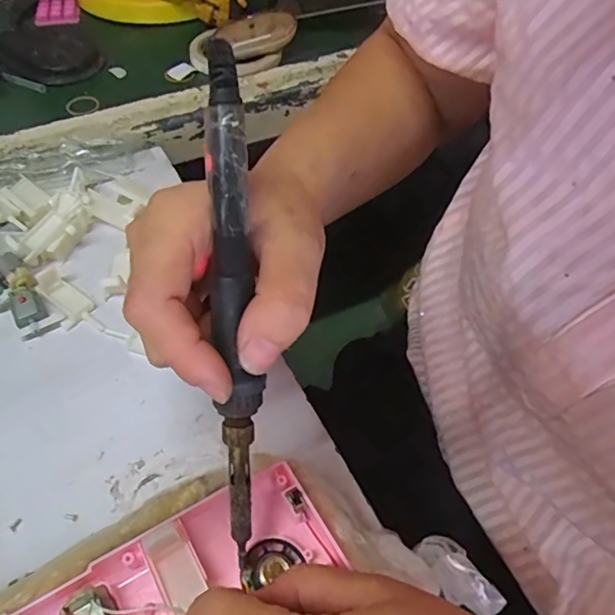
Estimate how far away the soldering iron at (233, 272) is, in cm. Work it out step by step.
Edge pixels: (210, 39), (243, 561)
Real size across the line of sight ≈ 19.8 cm
Size in pixels = √((243 − 210)² + (561 − 39)²) = 523 px
Focal length ≈ 510 px
Depth = focal length × real size ÷ size in pixels = 510 × 19.8 ÷ 523 = 19.3 cm
